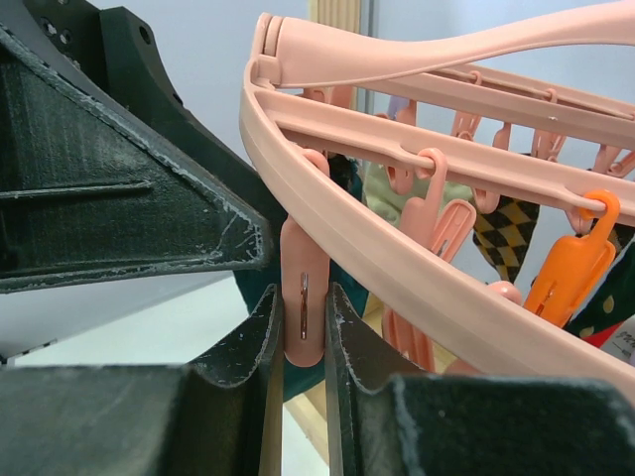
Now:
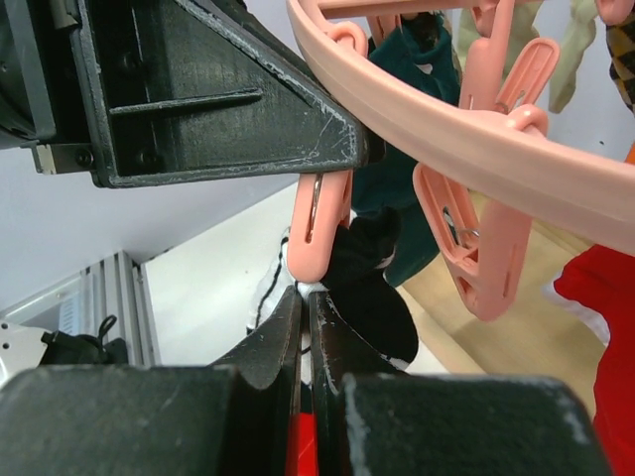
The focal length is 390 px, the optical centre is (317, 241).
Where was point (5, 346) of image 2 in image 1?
out of view
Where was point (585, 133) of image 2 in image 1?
[472, 275]
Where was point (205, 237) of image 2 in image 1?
[100, 333]
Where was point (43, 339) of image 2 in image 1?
out of view
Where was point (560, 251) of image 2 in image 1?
hidden
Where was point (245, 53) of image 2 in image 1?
moved
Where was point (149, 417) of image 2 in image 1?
on the gripper
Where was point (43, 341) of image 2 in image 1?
out of view
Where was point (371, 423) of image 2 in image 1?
on the gripper
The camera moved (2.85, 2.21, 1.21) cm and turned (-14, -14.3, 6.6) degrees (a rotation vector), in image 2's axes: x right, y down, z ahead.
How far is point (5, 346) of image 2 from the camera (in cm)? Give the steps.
In image 1: out of view, so can't triangulate
Depth ≈ 40.2 cm
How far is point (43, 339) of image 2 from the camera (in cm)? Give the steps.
In image 1: out of view, so can't triangulate
Depth ≈ 42.9 cm
